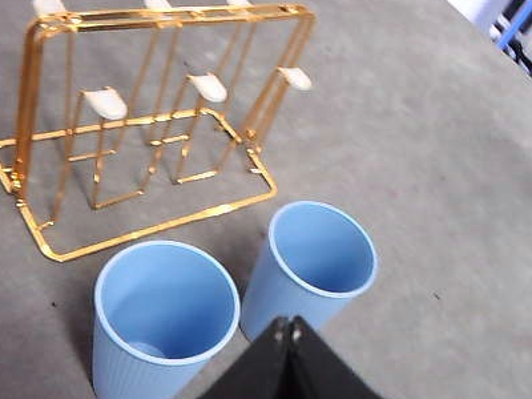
Question for the scene: gripper goes 12 centimetres ahead in its facing direction — is the ribbed blue plastic cup seen at (166, 301) still beyond it? (Y/N)
Y
The ribbed blue plastic cup seen at (166, 301) - right of the hand or not? (Y/N)
N
